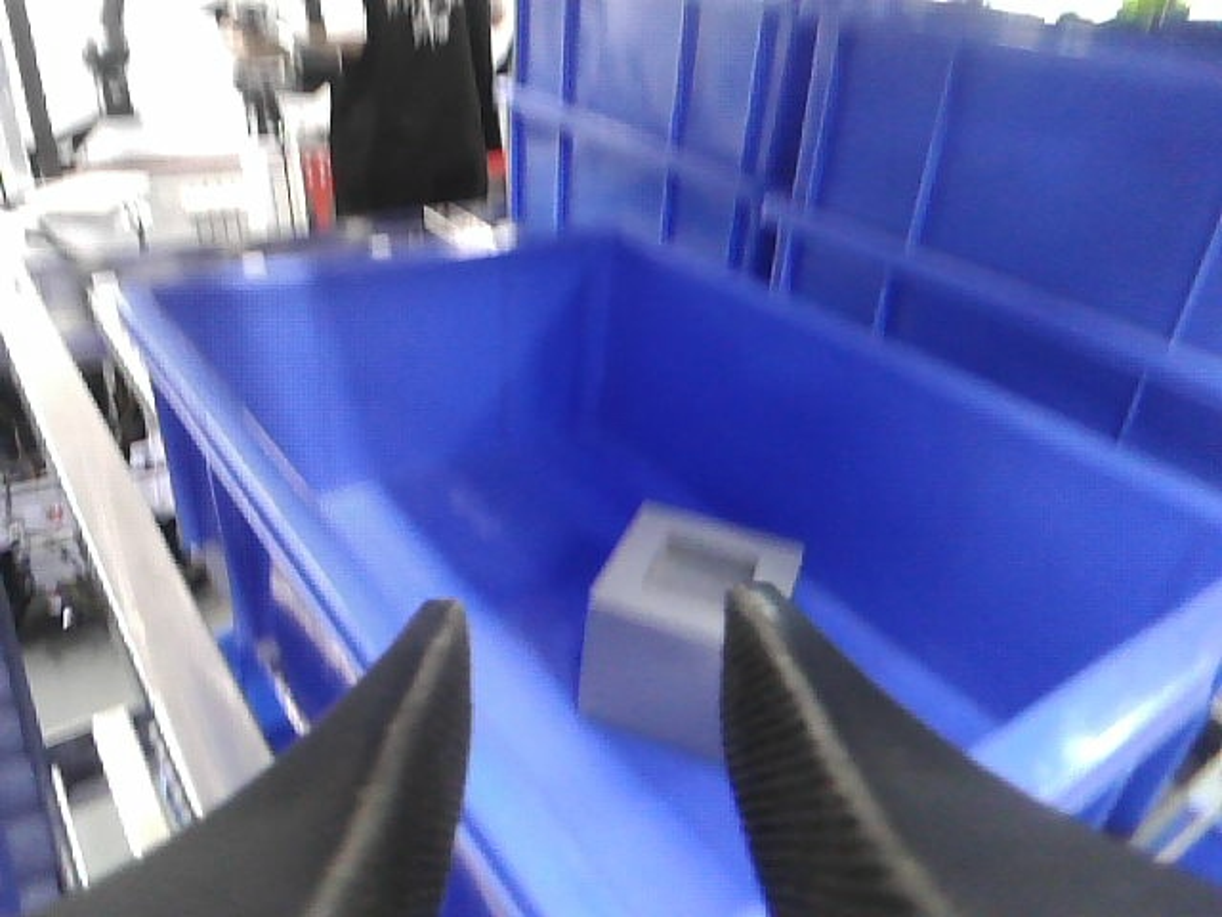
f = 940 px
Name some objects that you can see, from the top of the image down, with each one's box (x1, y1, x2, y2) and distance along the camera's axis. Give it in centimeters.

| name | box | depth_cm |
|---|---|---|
| blue plastic bin | [510, 0, 813, 267] | 87.5 |
| blue plastic bin | [768, 8, 1222, 487] | 60.3 |
| blue plastic bin | [126, 235, 1222, 917] | 63.4 |
| gray box | [579, 502, 802, 757] | 44.6 |

